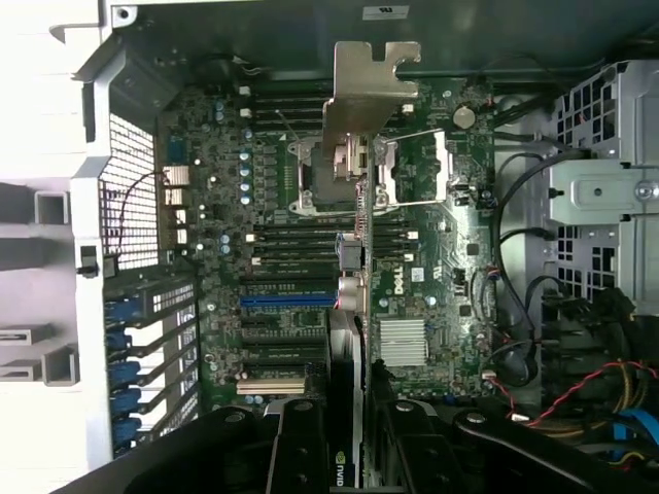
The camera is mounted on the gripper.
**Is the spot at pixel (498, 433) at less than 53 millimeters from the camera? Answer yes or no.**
No

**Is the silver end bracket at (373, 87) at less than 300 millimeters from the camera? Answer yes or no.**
Yes

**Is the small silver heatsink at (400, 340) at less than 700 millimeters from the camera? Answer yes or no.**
Yes

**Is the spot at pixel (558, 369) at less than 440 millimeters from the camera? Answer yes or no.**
Yes

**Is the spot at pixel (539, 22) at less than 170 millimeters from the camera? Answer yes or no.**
No

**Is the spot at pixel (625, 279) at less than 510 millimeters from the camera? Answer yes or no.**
Yes

